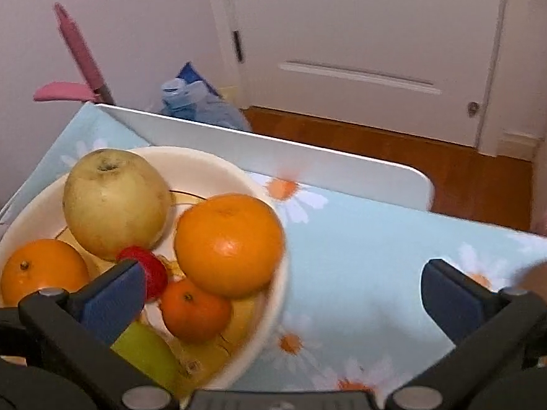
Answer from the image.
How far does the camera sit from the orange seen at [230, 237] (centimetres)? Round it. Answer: ~23 cm
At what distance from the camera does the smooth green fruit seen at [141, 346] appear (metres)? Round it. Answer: ~0.21 m
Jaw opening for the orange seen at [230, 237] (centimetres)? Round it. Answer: ~6 cm
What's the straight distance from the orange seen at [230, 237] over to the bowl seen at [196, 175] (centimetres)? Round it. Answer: ~10 cm
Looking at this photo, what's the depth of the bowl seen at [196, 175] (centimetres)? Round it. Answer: ~32 cm
